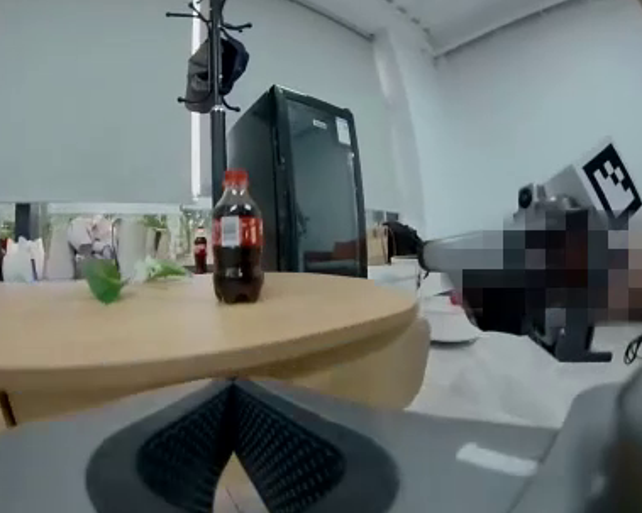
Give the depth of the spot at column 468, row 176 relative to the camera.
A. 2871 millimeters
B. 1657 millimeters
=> A
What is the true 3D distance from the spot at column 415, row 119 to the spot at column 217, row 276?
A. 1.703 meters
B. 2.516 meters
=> B
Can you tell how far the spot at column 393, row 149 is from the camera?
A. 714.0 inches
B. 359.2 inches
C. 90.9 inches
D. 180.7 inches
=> C
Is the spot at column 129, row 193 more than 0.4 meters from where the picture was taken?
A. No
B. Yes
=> B
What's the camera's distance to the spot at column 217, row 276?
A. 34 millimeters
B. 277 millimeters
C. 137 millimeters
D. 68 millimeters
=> B
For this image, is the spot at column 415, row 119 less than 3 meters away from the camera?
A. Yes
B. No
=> A
